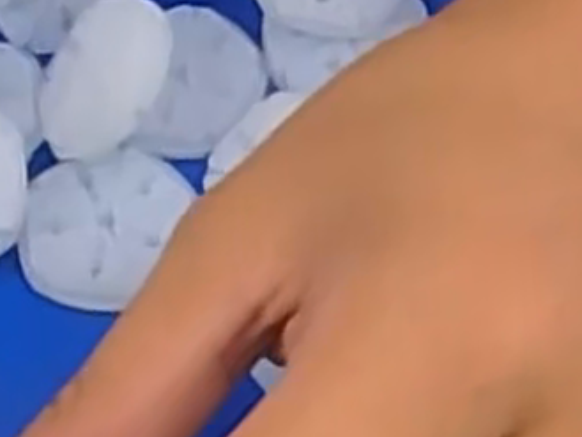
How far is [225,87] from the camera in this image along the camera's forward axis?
30.7cm

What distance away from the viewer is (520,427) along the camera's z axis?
0.162 m

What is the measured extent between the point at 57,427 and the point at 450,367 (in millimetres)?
66

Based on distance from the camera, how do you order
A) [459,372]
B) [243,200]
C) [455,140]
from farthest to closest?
[243,200] → [455,140] → [459,372]

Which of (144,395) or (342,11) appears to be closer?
(144,395)

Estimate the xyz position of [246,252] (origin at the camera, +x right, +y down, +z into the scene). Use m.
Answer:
(-0.007, 0.005, 0.197)

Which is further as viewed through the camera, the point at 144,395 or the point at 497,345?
the point at 144,395

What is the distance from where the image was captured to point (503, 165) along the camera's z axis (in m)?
0.179

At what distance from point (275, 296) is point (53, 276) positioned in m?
0.104

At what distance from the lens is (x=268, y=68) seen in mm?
309

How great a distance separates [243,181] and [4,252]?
9.8 centimetres

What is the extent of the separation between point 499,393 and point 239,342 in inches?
1.93

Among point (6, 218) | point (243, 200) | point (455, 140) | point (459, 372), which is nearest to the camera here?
point (459, 372)

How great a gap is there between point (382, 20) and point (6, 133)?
0.088 metres

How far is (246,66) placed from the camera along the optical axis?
0.309 meters

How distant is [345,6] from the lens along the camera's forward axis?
0.996 ft

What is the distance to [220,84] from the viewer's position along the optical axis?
1.008ft

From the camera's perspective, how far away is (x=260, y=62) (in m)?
0.310

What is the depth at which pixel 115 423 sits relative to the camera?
19.4 centimetres

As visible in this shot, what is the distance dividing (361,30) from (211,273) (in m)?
0.120

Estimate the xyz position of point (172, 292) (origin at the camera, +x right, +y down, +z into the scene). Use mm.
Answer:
(-18, 11, 201)

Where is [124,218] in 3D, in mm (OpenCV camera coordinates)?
(-36, 0, 291)

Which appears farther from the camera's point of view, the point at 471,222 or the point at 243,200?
the point at 243,200
